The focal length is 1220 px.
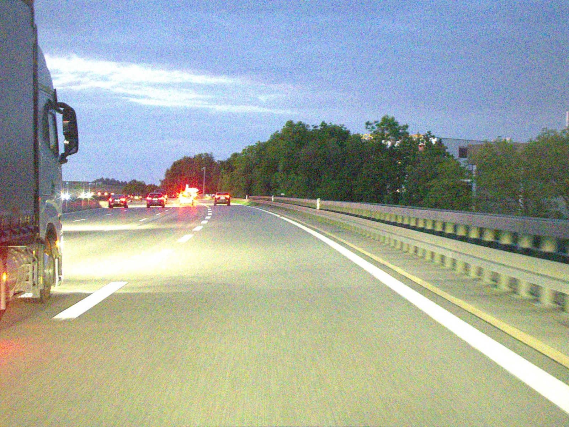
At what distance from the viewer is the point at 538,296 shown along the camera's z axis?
16204 mm

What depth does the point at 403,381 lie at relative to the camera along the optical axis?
948 cm

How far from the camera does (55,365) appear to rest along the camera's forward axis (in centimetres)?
1047

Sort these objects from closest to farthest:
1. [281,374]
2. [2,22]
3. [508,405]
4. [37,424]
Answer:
[37,424] < [508,405] < [281,374] < [2,22]

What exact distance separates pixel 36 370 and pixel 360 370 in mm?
2702

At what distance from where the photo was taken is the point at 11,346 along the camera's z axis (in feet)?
38.7

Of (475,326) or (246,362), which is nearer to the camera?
(246,362)

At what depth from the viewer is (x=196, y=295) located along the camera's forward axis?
17348 mm

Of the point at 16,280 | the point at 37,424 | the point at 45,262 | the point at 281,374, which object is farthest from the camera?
the point at 45,262

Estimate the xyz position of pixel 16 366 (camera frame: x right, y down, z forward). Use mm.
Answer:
(-2297, 1305, 10459)

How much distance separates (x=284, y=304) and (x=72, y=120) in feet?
12.3

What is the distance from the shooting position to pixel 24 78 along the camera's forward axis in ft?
48.0

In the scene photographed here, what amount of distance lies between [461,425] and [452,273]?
13013 millimetres

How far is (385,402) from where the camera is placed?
861 centimetres

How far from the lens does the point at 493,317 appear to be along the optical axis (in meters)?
14.3

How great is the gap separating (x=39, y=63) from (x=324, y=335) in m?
5.88

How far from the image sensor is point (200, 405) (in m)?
8.55

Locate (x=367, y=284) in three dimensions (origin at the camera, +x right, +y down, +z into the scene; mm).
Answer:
(1308, 1113, 19164)

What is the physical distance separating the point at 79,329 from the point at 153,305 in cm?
283

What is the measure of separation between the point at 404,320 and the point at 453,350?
252 centimetres

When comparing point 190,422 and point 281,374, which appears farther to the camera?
point 281,374

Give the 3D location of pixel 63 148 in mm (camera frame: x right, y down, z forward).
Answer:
(-3022, -886, 16625)

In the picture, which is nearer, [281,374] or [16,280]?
[281,374]
